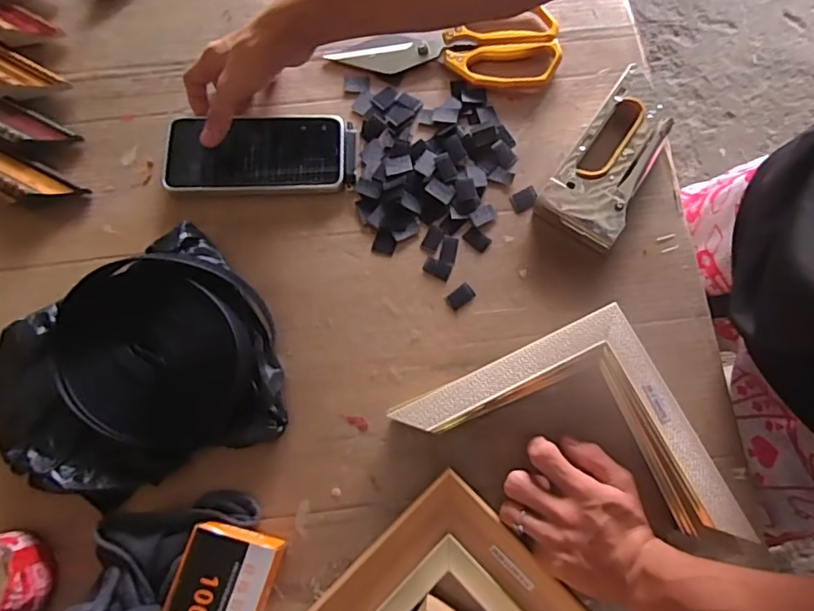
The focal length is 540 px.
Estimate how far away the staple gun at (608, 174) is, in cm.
50.4
